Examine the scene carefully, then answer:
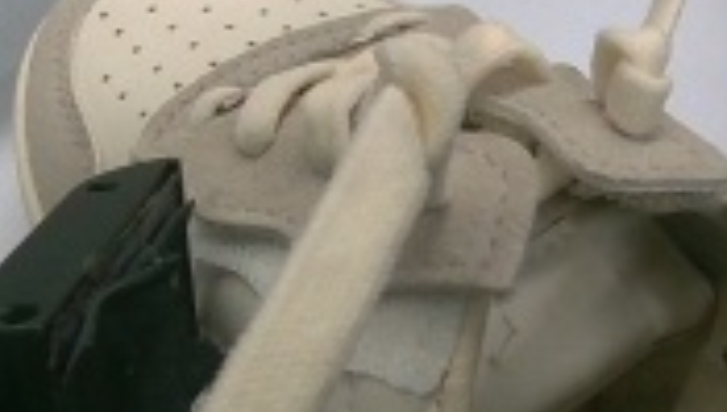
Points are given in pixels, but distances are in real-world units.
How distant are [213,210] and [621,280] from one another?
0.052 m

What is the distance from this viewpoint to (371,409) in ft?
0.289

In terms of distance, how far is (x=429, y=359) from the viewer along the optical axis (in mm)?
85

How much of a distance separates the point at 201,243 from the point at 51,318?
26 millimetres

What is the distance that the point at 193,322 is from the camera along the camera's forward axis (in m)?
0.094

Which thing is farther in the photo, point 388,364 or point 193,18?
point 193,18

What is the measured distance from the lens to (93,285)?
3.03 inches

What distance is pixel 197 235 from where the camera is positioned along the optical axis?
95 mm

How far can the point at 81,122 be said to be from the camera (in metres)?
0.136

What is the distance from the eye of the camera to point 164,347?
88 millimetres

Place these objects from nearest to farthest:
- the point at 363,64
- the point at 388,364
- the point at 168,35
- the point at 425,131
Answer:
1. the point at 425,131
2. the point at 388,364
3. the point at 363,64
4. the point at 168,35

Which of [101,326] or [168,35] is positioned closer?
[101,326]

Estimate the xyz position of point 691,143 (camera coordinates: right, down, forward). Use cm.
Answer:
(3.5, -0.7, 9.4)

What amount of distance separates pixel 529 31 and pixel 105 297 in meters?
0.142

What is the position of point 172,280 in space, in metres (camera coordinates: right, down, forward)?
(-0.019, 0.007, 0.090)

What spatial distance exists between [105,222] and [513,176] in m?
0.038

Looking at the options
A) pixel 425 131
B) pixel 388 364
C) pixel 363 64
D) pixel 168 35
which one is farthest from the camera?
pixel 168 35

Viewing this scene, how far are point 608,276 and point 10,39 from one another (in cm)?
13.6

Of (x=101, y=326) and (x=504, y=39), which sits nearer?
(x=101, y=326)

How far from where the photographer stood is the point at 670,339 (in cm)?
11.2

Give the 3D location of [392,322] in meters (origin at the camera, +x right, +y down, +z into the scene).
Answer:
(0.003, 0.011, 0.087)

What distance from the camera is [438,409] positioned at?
0.084m
